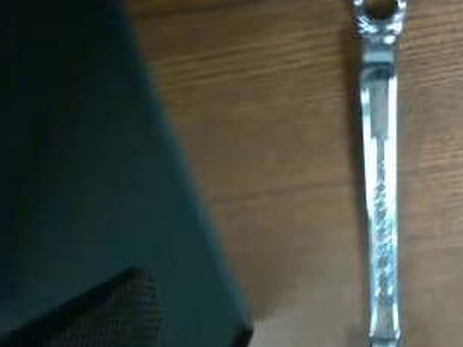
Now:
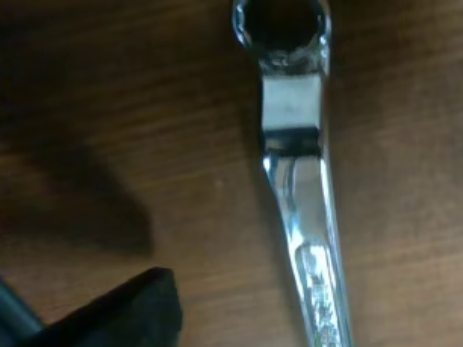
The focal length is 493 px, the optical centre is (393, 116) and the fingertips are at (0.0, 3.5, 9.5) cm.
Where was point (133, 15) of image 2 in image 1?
[302, 0]
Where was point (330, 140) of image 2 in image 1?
[395, 80]
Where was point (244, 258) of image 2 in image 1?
[333, 159]
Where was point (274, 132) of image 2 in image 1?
[369, 63]
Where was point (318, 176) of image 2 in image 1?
[389, 88]
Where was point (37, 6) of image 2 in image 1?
out of view
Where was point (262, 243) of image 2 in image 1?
[346, 150]
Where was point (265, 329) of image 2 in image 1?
[337, 218]
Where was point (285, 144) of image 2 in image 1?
[372, 72]
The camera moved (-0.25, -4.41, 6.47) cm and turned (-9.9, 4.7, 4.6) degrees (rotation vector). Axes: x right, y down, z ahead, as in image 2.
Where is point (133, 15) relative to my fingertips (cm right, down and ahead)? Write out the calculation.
Match in image 1: (302, 0)
Lens distortion: small
With the camera's turn undone = (302, 0) rotated by (9.9, -4.7, -4.6) degrees = (239, -88)
Parallax in x = 239 - 133 = 106 px
Pixels from centre = 239 - 393 = -154 px
Depth = (focal length * move right - pixels from centre * move ahead) / parallax = (493 * (-0.25) - (-154) * 6.47) / 106 = (-123.25 - (-996.38)) / 106 = 873.13 / 106 = 8.2 cm
Right of the camera = (x - centre x) * depth / focal length = (133 - 393) * 8.2 / 493 = -4.3 cm
Down from the camera = (y - centre y) * depth / focal length = (15 - 116) * 8.2 / 493 = -1.7 cm
Offset = (right, down, depth) - fingertips = (-4.3, -1.7, 8.2) - (0.0, 3.5, 9.5) = (-4.3, -5.2, -1.3) cm
Is that point where the fingertips would close? no
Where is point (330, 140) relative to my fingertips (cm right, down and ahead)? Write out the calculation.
Match in image 1: (395, 80)
Lens distortion: small
With the camera's turn undone = (395, 80) rotated by (9.9, -4.7, -4.6) degrees = (347, -6)
Parallax in y = -6 - 140 = -146 px
Pixels from centre = -6 - 116 = -122 px
Depth = (focal length * move down - pixels from centre * move ahead) / parallax = (493 * (-4.41) - (-122) * 6.47) / (-146) = (-2174.13 - (-789.34)) / (-146) = -1384.79 / (-146) = 9.5 cm
Right of the camera = (x - centre x) * depth / focal length = (330 - 393) * 9.5 / 493 = -1.2 cm
Down from the camera = (y - centre y) * depth / focal length = (140 - 116) * 9.5 / 493 = 0.5 cm
Offset = (right, down, depth) - fingertips = (-1.2, 0.5, 9.5) - (0.0, 3.5, 9.5) = (-1.2, -3.0, 0.0) cm
Is that point where the fingertips would close? no
